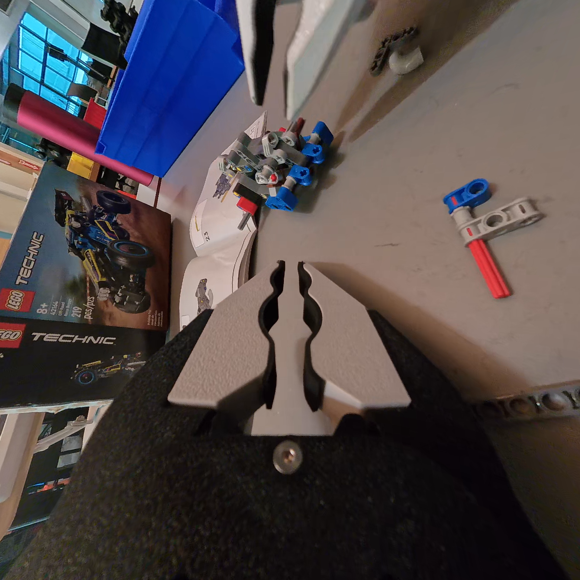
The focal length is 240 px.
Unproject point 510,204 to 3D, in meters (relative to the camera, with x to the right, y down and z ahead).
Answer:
(0.081, -0.032, 0.089)

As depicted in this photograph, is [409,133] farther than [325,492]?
Yes

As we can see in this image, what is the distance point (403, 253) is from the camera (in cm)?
12.0

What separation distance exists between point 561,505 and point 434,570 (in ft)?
0.230

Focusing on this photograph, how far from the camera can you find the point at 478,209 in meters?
0.102

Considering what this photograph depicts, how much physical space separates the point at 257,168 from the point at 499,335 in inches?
6.31

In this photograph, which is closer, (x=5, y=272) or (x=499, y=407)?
(x=499, y=407)

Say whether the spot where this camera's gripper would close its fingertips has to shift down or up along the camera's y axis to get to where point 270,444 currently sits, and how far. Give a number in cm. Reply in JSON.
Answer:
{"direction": "down", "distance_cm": 4.7}

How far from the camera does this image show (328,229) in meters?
0.156

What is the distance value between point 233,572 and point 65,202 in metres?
0.361

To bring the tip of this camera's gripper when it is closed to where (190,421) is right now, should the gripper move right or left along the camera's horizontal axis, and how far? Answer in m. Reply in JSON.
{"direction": "left", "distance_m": 0.024}

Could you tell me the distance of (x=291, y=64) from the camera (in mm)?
112

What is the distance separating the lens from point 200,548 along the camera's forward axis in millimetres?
39

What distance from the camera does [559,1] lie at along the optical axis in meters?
0.099

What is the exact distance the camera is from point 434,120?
0.124 m

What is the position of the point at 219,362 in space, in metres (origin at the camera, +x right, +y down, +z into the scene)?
(-0.022, 0.022, 0.075)

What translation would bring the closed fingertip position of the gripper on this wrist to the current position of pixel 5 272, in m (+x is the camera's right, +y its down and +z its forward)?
(-0.244, 0.000, 0.056)

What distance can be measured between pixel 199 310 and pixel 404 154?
19.7 cm

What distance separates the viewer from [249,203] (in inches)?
7.63

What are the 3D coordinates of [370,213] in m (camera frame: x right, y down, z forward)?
(0.046, -0.043, 0.137)

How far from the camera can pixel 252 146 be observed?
17.6 centimetres

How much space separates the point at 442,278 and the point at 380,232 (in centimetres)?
4.0

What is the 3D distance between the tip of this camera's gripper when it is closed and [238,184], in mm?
87

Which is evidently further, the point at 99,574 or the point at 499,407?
the point at 499,407

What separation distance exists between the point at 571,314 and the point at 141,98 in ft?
1.522

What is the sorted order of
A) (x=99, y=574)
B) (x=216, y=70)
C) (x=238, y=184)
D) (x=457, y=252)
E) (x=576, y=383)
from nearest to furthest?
1. (x=99, y=574)
2. (x=576, y=383)
3. (x=457, y=252)
4. (x=238, y=184)
5. (x=216, y=70)

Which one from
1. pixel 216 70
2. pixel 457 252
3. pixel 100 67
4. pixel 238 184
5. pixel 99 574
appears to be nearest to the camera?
pixel 99 574
